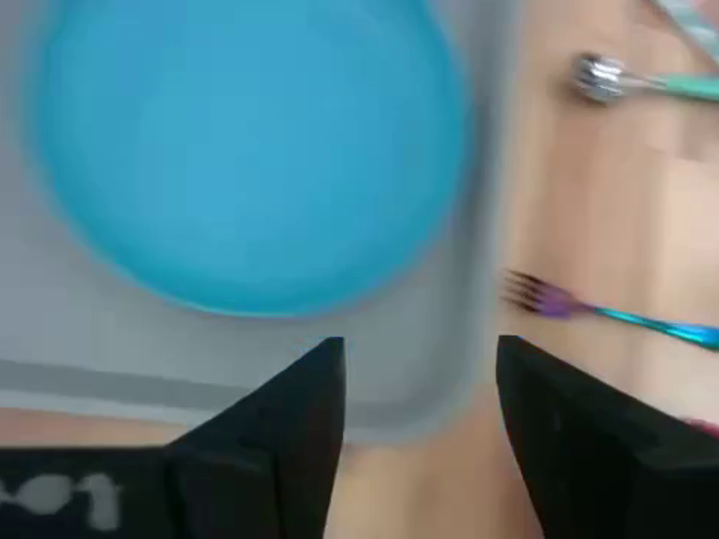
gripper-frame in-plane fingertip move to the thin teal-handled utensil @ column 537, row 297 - Right by 10.1 cm / down by 8.0 cm.
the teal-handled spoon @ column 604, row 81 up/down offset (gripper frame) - Up by 6.9 cm.
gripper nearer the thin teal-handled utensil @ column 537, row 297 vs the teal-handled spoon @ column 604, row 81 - The thin teal-handled utensil.
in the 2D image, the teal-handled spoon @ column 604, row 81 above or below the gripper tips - Above.
